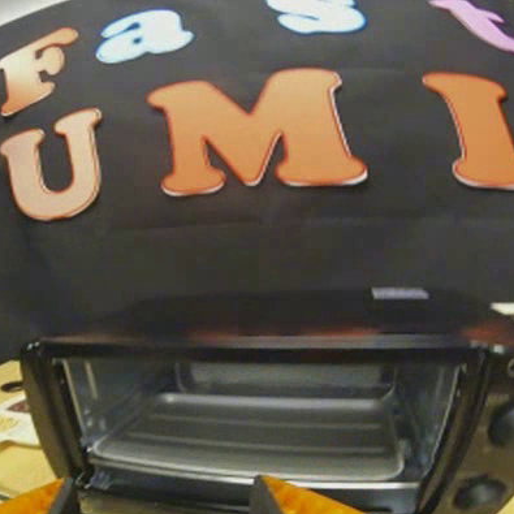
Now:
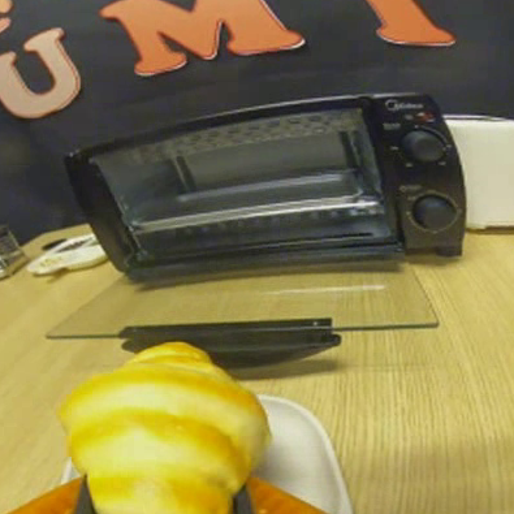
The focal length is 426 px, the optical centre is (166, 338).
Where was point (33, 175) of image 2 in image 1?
[20, 285]
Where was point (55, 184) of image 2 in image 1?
[40, 313]
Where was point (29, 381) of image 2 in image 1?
out of view
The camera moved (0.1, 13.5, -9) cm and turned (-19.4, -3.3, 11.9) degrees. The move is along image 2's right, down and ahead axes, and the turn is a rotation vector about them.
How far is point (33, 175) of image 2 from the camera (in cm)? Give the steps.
Same point in image 1: (20, 285)
Lens distortion: too large to triangulate
Estimated depth ≈ 110.7 cm
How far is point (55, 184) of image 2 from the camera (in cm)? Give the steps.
Same point in image 1: (40, 313)
Lens distortion: too large to triangulate
Estimated depth ≈ 110.8 cm
